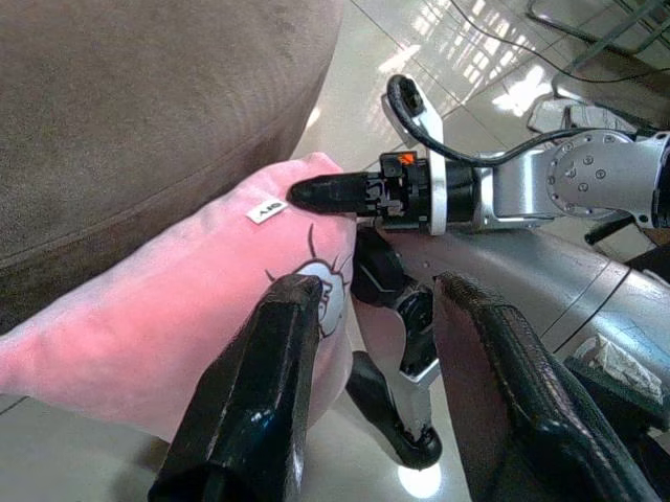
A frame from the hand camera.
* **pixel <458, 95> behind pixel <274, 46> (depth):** 66.3cm
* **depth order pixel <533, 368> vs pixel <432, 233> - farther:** pixel <432, 233>
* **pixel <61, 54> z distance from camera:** 25.3cm
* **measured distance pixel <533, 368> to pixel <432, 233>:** 24.7cm
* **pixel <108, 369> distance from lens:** 25.6cm
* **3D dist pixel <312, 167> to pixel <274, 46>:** 10.7cm
